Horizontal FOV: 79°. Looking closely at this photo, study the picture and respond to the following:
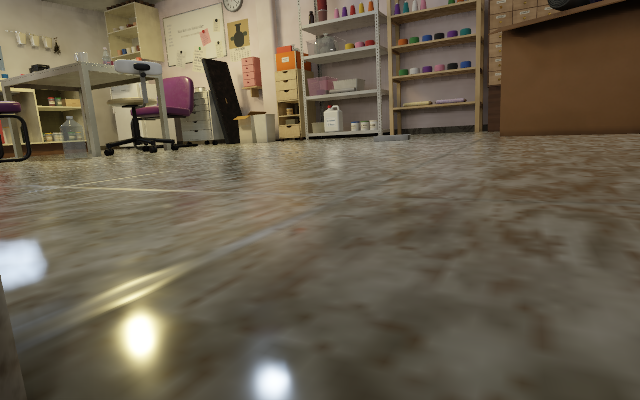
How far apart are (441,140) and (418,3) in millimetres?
2373

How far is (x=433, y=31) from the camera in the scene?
4.090 m

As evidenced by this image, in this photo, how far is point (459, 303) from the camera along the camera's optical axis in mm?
237

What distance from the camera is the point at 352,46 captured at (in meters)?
4.135

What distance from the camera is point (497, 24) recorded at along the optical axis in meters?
3.521

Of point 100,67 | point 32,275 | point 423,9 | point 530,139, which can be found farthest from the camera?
point 423,9

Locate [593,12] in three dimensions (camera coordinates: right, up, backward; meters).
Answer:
(1.433, 0.983, -2.024)

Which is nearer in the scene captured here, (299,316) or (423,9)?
(299,316)

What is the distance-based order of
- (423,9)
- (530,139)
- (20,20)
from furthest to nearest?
(20,20), (423,9), (530,139)

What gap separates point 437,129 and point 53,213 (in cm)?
408.1

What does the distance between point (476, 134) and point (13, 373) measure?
343.3 centimetres

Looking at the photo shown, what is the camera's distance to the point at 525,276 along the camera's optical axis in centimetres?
27.1

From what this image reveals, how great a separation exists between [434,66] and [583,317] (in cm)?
435.0

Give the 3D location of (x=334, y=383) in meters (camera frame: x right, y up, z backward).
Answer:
(0.006, -0.080, -0.169)

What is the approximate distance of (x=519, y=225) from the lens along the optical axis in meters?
0.402

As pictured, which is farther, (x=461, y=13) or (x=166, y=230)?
(x=461, y=13)

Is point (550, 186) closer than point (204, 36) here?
Yes

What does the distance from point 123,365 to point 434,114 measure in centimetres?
438.8

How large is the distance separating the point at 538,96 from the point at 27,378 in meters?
2.664

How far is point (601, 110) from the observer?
2059 mm

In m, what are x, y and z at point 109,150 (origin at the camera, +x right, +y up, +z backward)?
(-1.784, 0.419, -3.272)

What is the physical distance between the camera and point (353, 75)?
4.593 m

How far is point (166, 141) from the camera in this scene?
3641 mm
